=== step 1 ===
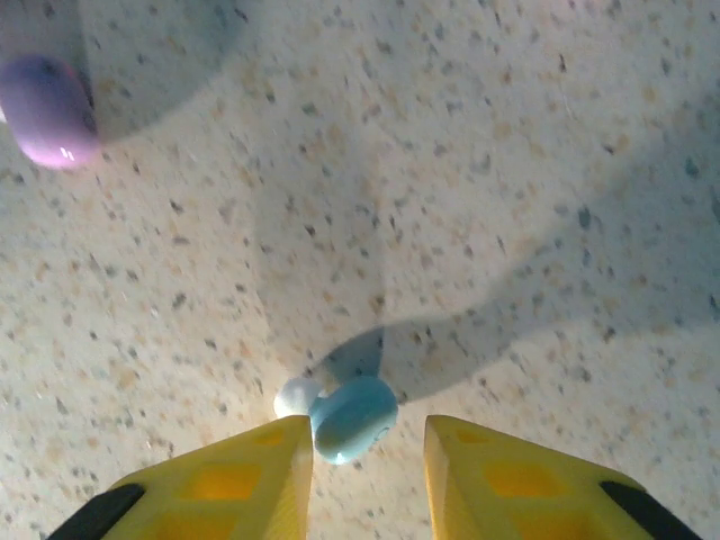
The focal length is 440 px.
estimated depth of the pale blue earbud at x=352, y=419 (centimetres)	10
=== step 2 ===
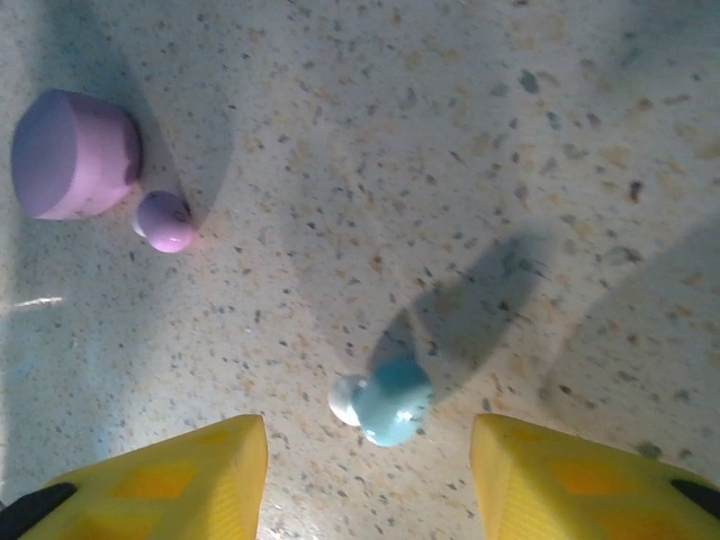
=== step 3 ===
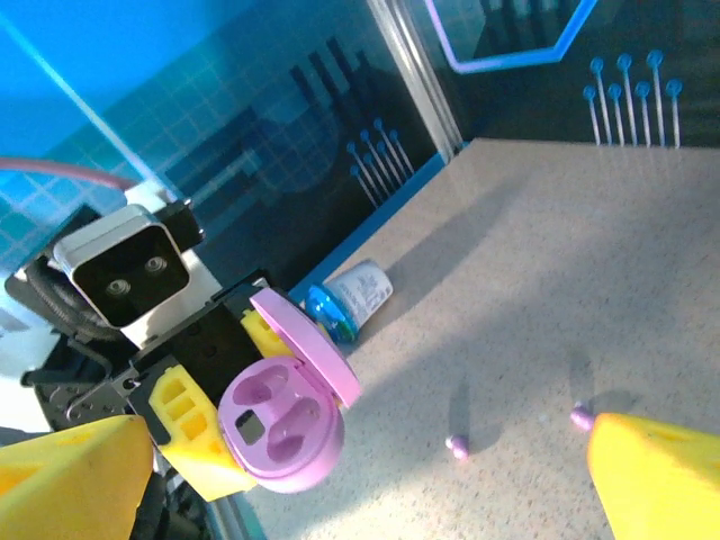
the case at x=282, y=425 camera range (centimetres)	16
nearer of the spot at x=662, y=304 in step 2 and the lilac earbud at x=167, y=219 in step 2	spot at x=662, y=304 in step 2
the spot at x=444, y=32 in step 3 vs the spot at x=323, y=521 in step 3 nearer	spot at x=323, y=521 in step 3
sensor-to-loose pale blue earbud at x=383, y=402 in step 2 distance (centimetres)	10
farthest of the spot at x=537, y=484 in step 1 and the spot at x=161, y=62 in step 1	spot at x=161, y=62 in step 1
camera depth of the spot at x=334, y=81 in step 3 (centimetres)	77
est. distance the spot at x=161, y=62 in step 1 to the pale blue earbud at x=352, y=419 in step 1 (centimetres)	9
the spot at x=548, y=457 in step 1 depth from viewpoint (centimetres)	7
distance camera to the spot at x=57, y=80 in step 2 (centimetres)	20
